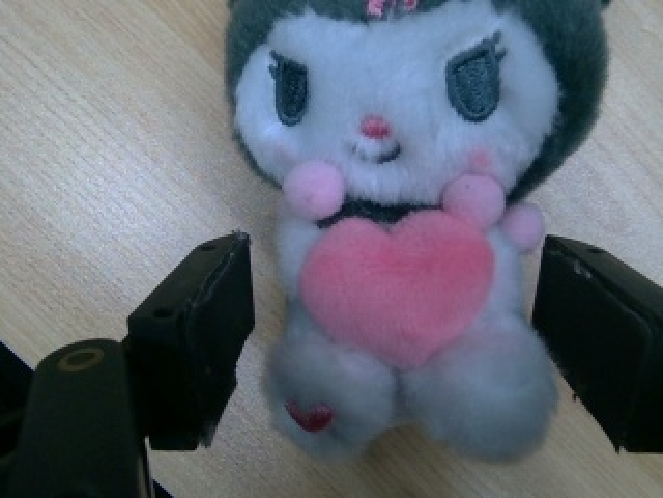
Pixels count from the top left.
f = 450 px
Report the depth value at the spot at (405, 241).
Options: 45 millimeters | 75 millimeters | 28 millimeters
75 millimeters
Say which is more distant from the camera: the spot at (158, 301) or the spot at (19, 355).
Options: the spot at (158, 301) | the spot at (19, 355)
the spot at (19, 355)
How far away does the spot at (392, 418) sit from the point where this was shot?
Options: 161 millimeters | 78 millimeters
78 millimeters
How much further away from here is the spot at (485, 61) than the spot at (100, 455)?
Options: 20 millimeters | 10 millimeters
20 millimeters
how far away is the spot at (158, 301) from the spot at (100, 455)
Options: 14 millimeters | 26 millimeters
26 millimeters
